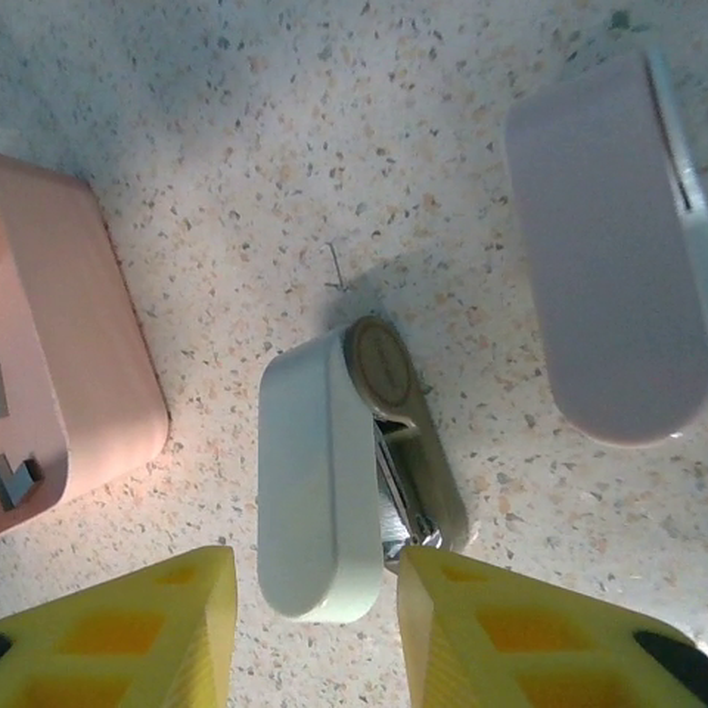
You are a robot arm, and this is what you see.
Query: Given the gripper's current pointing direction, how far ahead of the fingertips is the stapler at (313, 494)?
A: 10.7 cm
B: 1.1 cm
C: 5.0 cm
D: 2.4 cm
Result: D: 2.4 cm
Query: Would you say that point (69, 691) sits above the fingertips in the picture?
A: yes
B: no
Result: B: no
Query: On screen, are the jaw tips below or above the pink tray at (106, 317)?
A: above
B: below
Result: B: below
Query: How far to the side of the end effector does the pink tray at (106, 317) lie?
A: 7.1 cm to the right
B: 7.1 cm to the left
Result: B: 7.1 cm to the left
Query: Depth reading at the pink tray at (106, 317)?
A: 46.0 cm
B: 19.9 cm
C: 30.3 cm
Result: B: 19.9 cm
